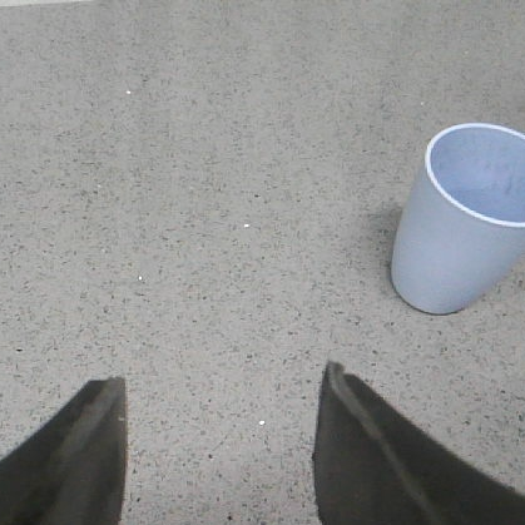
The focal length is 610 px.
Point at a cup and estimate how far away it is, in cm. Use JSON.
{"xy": [491, 188], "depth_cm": 38.0}
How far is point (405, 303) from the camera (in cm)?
40.7
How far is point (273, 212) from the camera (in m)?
0.45
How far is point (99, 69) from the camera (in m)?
0.53
